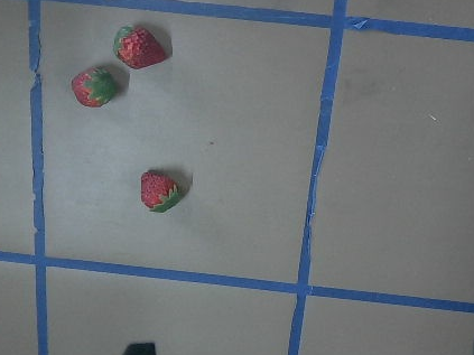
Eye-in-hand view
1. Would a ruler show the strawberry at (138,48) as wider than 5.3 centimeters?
No.
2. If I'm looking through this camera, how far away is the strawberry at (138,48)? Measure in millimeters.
396 millimeters.
